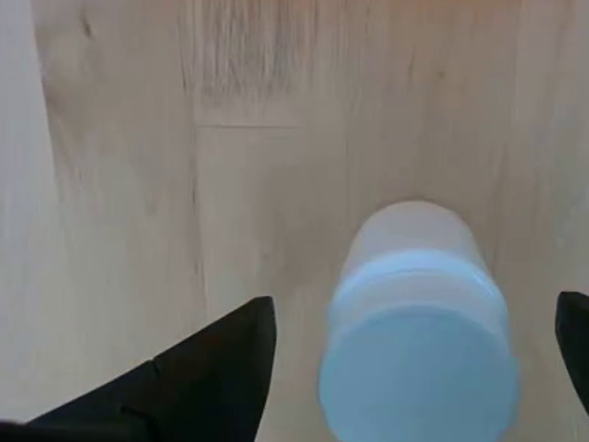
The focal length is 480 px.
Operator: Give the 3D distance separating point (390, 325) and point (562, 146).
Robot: 8.2 cm.
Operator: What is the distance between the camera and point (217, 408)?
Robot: 7.7 cm.
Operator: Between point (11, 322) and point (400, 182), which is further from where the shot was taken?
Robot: Point (11, 322).
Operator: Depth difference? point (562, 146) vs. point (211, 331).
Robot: 3.0 cm.
